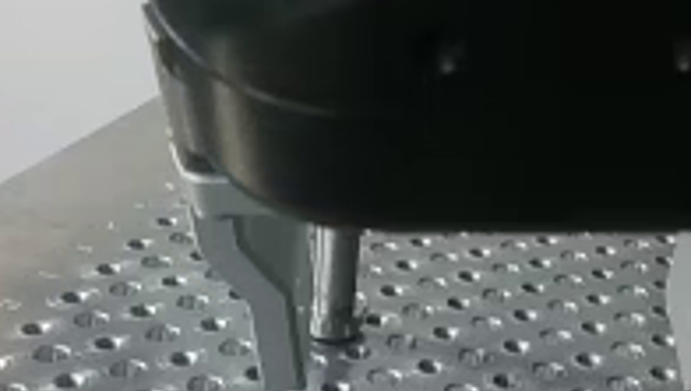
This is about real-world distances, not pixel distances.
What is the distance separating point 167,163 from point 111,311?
12.0cm

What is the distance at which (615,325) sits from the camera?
305 millimetres

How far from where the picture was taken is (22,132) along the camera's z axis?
1.406 m

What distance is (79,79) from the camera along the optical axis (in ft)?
4.450

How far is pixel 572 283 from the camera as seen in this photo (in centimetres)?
33.3

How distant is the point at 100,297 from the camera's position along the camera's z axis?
300 mm

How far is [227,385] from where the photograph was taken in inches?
10.25

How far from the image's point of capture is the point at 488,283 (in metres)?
0.326

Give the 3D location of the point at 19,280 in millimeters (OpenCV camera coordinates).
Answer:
(-91, 24, 306)

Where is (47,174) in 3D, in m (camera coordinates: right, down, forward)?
(-0.103, -0.007, 0.384)

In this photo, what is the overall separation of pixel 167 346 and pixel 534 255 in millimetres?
131

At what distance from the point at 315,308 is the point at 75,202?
116 mm

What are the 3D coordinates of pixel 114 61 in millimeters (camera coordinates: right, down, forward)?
(-275, -158, 1333)

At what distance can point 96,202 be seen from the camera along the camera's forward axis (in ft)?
1.195

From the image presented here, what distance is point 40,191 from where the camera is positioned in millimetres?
369
